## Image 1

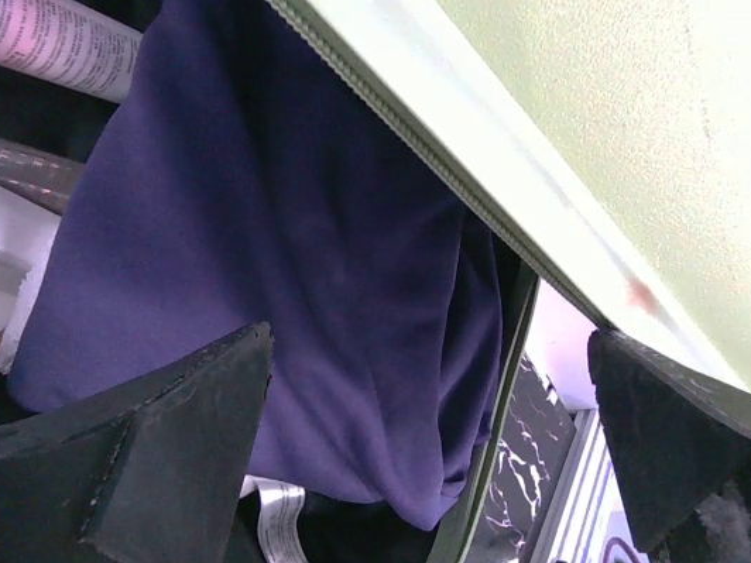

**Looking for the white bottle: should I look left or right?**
Left

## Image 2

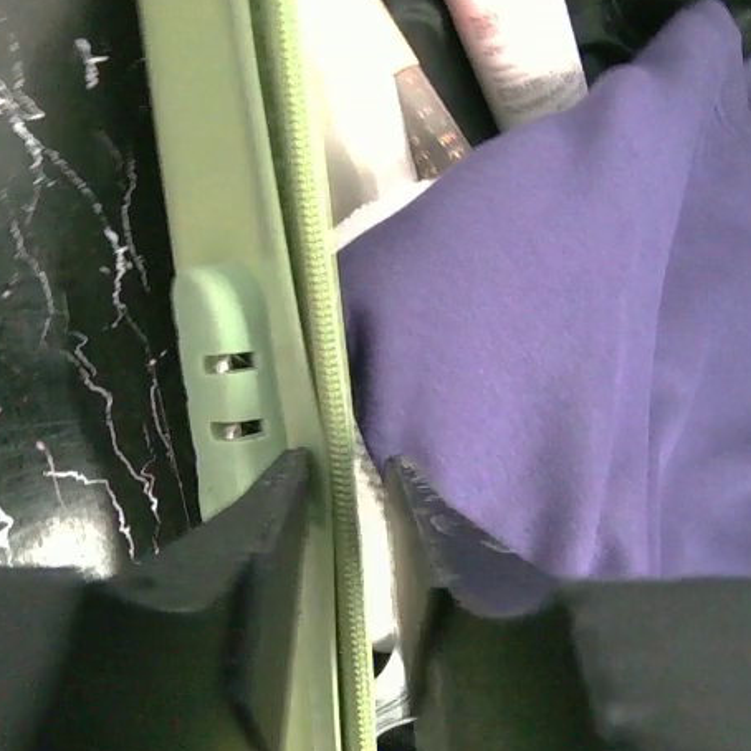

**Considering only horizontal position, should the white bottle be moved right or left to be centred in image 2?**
Left

